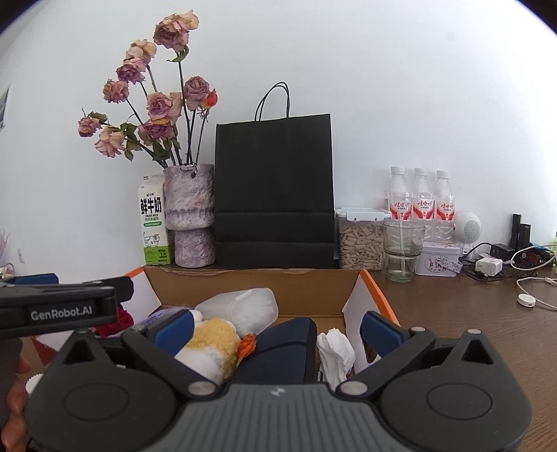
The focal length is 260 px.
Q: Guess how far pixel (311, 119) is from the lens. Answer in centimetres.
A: 46.9 centimeters
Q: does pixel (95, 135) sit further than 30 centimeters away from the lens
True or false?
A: True
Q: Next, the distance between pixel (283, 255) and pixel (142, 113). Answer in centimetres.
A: 61.3 centimeters
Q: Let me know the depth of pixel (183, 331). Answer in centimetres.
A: 11.3 centimeters
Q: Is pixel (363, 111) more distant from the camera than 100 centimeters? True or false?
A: False
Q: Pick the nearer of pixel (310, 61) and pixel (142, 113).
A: Pixel (310, 61)
